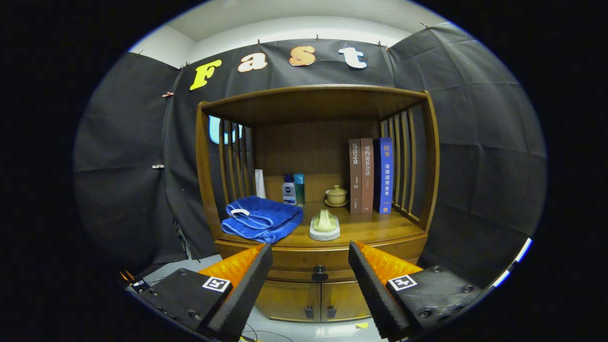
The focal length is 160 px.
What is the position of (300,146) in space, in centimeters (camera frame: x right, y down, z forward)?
(-1.3, -11.2, 64.7)

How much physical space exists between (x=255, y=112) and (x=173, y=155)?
3.361 ft

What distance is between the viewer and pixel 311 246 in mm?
321

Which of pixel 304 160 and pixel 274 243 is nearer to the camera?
pixel 274 243

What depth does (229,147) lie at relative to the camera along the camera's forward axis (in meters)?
0.470

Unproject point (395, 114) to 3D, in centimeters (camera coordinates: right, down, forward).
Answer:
(30.0, -21.7, 45.2)

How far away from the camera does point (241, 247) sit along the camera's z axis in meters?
0.322

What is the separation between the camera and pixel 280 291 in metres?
0.329

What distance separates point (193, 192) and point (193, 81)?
1062 mm

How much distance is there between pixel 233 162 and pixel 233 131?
0.139 meters

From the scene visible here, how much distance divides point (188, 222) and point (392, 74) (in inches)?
82.53

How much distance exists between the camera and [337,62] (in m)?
0.932

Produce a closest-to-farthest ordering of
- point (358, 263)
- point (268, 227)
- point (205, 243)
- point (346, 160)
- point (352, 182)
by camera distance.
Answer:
point (358, 263) < point (268, 227) < point (352, 182) < point (346, 160) < point (205, 243)

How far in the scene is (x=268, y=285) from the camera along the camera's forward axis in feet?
1.080

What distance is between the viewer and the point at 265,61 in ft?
3.091

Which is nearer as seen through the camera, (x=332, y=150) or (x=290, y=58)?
(x=332, y=150)

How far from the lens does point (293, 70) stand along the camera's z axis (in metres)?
0.944

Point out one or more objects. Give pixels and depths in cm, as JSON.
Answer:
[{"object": "dark round knob", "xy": [319, 274], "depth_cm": 27.5}, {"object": "saucer", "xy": [336, 204], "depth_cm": 56.2}, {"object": "wooden cabinet", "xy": [315, 105], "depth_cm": 40.6}, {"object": "folded blue towel", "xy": [260, 220], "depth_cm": 37.9}]
